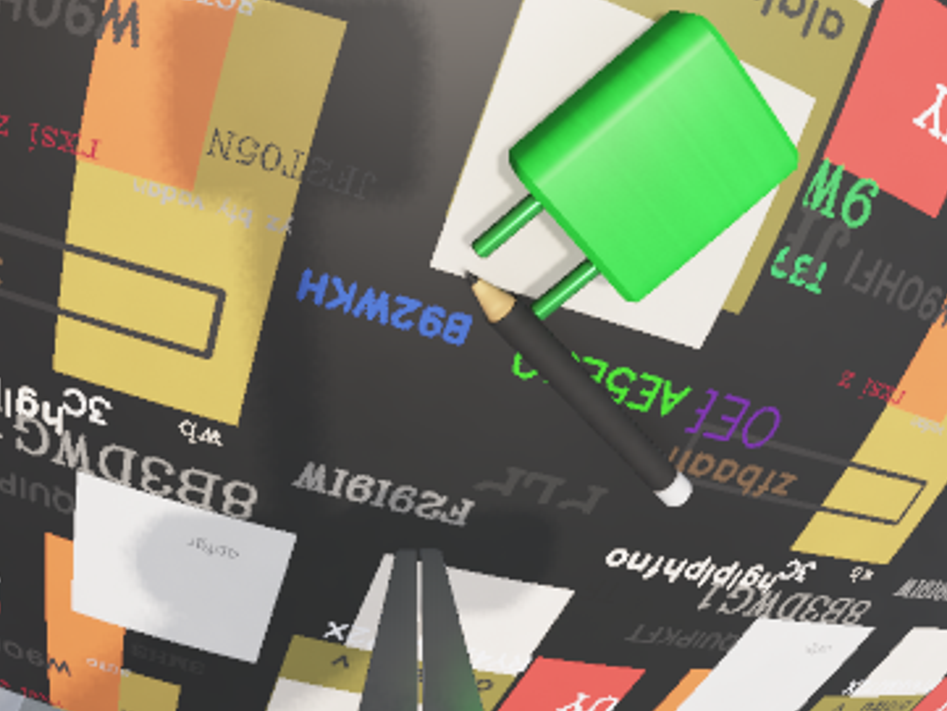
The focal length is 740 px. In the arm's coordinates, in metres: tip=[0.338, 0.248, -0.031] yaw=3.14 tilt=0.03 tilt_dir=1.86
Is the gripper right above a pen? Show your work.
Pen: pixel (581, 389)
Going straight down, the gripper lands at: (416, 473)
Offset right in the picture ≈ 0.039 m
Offset up in the picture ≈ 0.029 m
Picture right, in the arm's axes = (cos(yaw), sin(yaw)) = (cos(3.14), sin(3.14)) = (-1.000, 0.002)
Picture up, in the arm's axes = (-sin(yaw), cos(yaw)) = (-0.002, -1.000)
Move = offset right × picture right + offset up × picture up = 0.039 × (-1.000, 0.002) + 0.029 × (-0.002, -1.000) = (-0.039, -0.029) m
Target = tip + move = (0.338, 0.248) + (-0.039, -0.029) = (0.299, 0.219) m
Distance to move = √((-0.039)² + (-0.029)²) = 0.049 m
Lined up (within 0.02 m)? 0.049 ≥ 0.02, so no
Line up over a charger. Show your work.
Charger: pixel (649, 161)
Going straight down, the gripper lands at: (416, 473)
Offset right in the picture ≈ 0.045 m
Offset up in the picture ≈ 0.085 m
Picture right, in the arm's axes = (cos(yaw), sin(yaw)) = (cos(3.14), sin(3.14)) = (-1.000, 0.002)
Picture up, in the arm's axes = (-sin(yaw), cos(yaw)) = (-0.002, -1.000)
Move = offset right × picture right + offset up × picture up = 0.045 × (-1.000, 0.002) + 0.085 × (-0.002, -1.000) = (-0.045, -0.085) m
Target = tip + move = (0.338, 0.248) + (-0.045, -0.085) = (0.293, 0.163) m
Distance to move = √((-0.045)² + (-0.085)²) = 0.096 m
Lined up already (within 0.02 m)? 0.096 ≥ 0.02, so no
